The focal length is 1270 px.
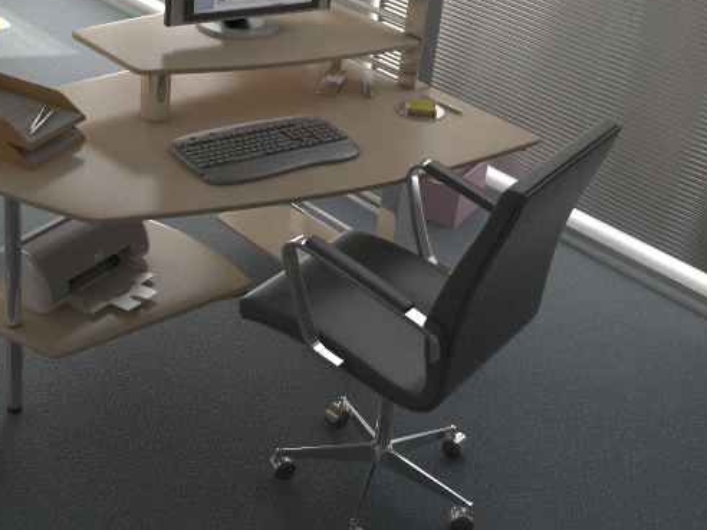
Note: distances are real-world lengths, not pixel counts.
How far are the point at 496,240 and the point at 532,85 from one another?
7.11 feet

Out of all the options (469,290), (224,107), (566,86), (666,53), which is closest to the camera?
(469,290)

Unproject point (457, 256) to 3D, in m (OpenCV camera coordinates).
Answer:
(0.35, -0.03, 4.43)

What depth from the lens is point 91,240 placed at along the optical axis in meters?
3.41

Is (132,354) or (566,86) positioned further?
(566,86)

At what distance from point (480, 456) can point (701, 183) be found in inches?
52.4

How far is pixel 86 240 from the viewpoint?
11.2 feet

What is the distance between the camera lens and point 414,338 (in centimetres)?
302

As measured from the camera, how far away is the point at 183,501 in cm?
318

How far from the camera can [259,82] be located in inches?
145

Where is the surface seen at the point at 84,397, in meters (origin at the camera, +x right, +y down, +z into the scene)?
(-0.74, 0.37, 3.49)

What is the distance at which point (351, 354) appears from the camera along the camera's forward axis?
9.53 ft

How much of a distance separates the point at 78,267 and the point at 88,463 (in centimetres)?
51

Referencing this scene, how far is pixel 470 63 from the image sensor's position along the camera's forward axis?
480 cm

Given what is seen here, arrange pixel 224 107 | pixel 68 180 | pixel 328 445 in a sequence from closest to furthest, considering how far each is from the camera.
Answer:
pixel 68 180, pixel 328 445, pixel 224 107

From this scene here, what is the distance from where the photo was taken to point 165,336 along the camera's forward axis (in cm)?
379

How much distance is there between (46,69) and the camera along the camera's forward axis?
17.9 feet

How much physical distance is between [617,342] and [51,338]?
70.6 inches

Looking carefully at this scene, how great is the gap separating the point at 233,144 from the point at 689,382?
1.60 meters

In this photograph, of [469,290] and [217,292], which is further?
[217,292]

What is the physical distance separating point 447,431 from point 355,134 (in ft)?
2.70

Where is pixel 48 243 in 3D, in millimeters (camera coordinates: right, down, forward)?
(-810, -55, 3330)

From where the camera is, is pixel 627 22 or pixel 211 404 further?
pixel 627 22
